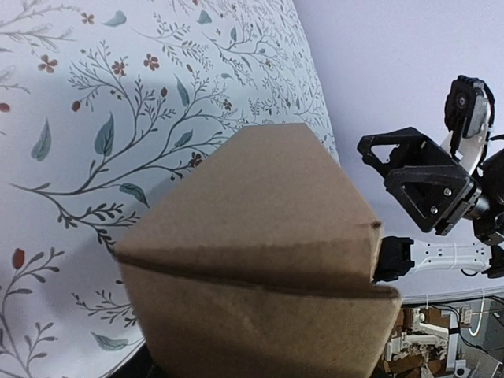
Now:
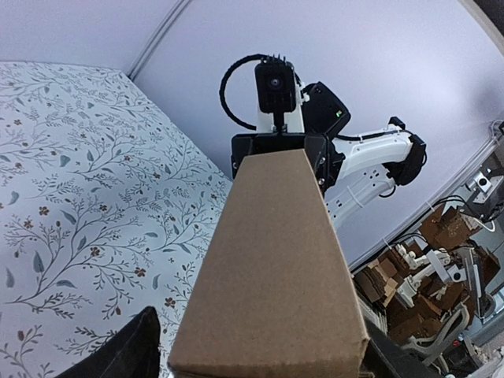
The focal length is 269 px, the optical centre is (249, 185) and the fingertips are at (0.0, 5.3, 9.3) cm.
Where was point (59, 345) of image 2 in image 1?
[80, 296]
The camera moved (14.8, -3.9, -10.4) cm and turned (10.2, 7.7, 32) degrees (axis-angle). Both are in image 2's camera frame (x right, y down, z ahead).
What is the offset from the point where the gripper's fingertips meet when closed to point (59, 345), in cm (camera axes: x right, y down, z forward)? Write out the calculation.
In image 1: (80, 296)
Lens distortion: too large to triangulate
Estimated depth ~ 20.5 cm
Right of the camera ~ -20.7 cm
Down from the camera ~ 17.4 cm
Offset = (right, down, depth) - fingertips = (-20.7, 17.4, 20.5) - (0.0, 5.3, 9.3) = (-20.7, 12.1, 11.2) cm
If I closed now, would that point be between the fingertips? no
